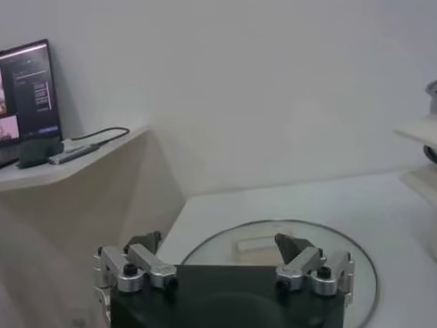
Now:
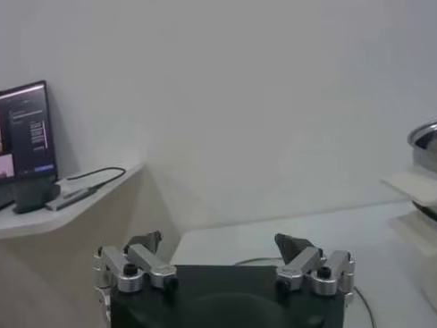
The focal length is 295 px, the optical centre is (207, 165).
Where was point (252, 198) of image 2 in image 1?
[258, 164]
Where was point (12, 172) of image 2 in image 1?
[16, 134]
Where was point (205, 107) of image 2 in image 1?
[212, 68]
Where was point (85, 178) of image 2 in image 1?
[89, 138]
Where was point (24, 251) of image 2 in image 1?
[31, 214]
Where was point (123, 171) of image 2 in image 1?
[127, 130]
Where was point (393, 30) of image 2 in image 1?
out of view
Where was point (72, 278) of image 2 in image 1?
[79, 241]
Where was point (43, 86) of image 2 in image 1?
[46, 45]
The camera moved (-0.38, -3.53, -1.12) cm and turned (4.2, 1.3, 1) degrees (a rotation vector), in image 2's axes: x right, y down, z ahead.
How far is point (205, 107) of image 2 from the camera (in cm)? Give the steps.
In image 1: (212, 68)
Lens distortion: small
Without the rotation = (212, 68) rotated by (-4.2, -1.3, -1) degrees = (204, 91)
Disparity in y = 91 - 107 = -16 px
Pixels from centre = 91 - 165 = -74 px
Depth = (focal length * move down - pixels from centre * move ahead) / disparity = (295 * (-3.53) - (-74) * (-1.12)) / (-16) = (-1041.35 - 82.88) / (-16) = -1124.23 / (-16) = 70.3 cm
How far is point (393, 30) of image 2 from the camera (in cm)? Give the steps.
In image 1: out of view, so can't triangulate
Estimated depth ~ 59.2 cm
